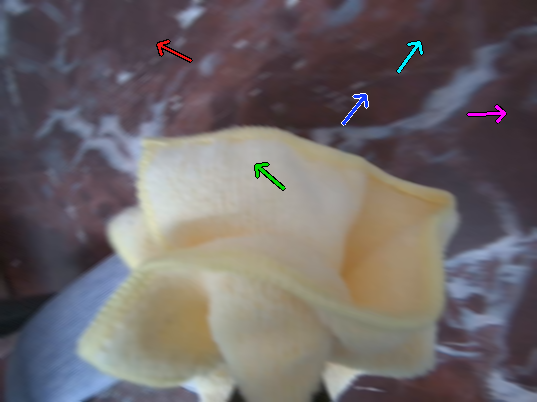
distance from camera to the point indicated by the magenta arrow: 9.9 centimetres.
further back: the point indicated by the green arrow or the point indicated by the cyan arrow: The point indicated by the cyan arrow.
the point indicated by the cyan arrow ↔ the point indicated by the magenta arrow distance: 5.0 centimetres.
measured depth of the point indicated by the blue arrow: 11.0 centimetres.
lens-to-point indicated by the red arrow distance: 12.4 centimetres.
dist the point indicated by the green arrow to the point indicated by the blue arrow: 8.0 centimetres.
